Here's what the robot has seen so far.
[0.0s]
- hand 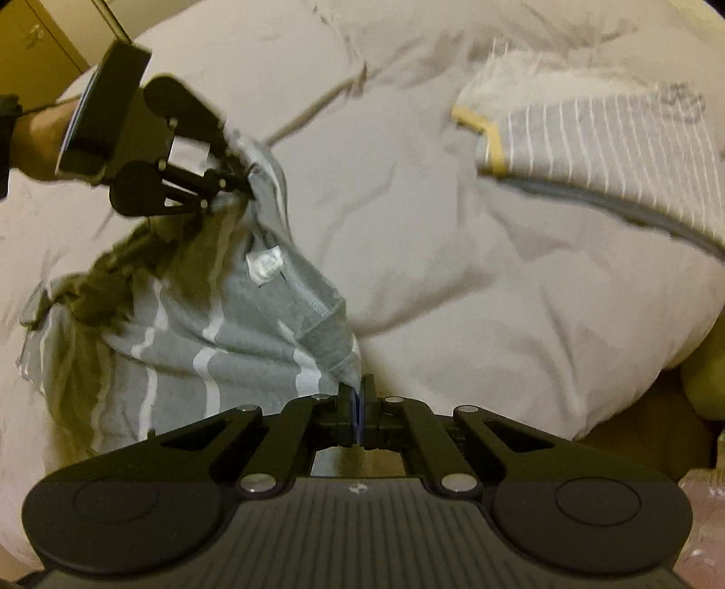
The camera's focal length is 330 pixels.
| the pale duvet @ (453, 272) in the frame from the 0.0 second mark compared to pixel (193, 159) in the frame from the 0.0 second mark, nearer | pale duvet @ (453, 272) in the frame from the 0.0 second mark |
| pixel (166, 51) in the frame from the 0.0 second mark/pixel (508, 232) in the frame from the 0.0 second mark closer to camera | pixel (508, 232) in the frame from the 0.0 second mark |
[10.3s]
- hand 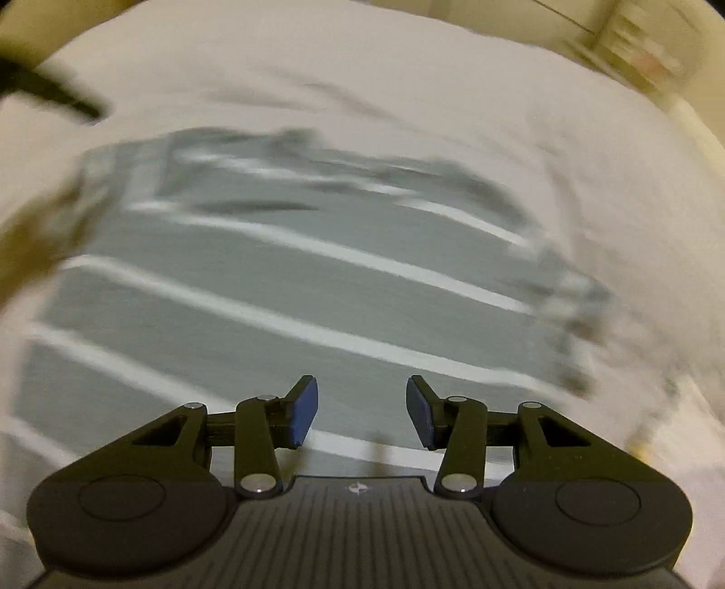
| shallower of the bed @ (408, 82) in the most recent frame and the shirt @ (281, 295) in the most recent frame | shirt |
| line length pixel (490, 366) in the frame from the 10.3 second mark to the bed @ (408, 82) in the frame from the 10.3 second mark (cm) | 42 |
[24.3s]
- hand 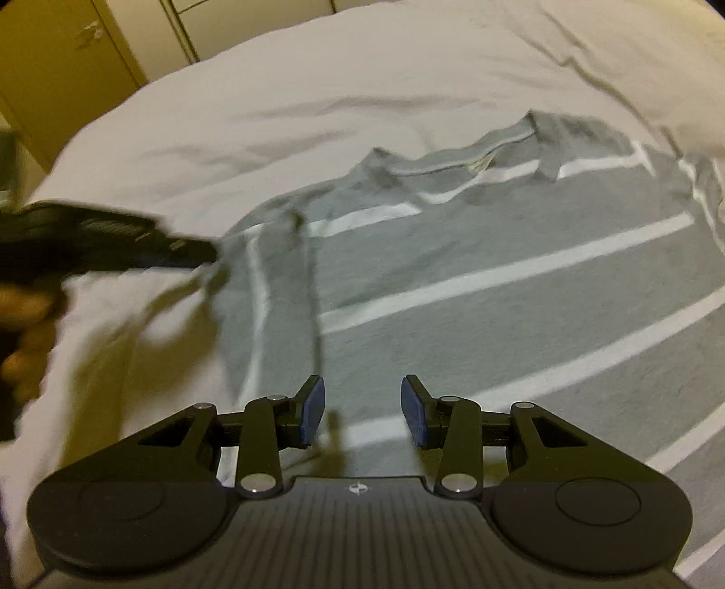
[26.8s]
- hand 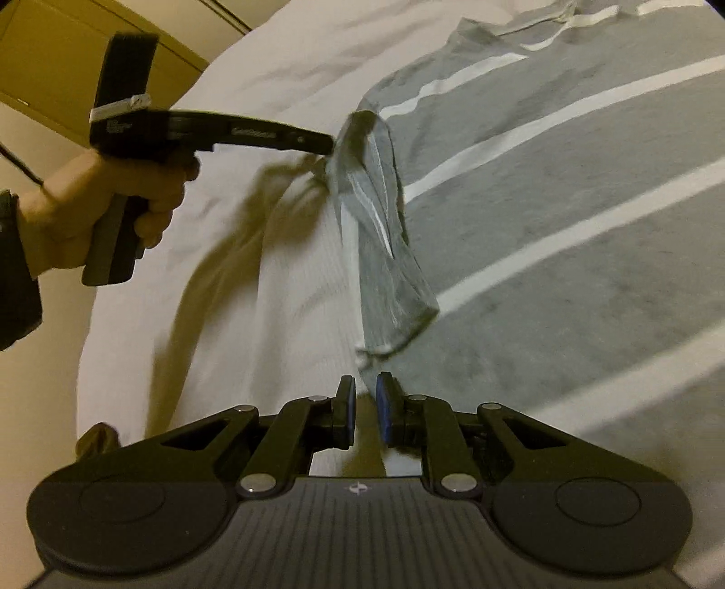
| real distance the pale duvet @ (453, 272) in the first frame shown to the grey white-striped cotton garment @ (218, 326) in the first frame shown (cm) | 18 |
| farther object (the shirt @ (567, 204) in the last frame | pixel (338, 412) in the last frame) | shirt @ (567, 204) in the last frame |
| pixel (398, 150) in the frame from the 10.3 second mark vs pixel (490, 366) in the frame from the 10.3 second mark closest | pixel (490, 366) in the frame from the 10.3 second mark |
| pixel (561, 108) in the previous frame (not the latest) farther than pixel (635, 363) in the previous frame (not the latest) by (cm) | 13 |
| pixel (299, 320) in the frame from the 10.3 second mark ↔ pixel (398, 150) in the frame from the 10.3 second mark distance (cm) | 23 |
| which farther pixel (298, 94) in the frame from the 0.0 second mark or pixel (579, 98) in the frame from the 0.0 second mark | pixel (298, 94) in the frame from the 0.0 second mark |
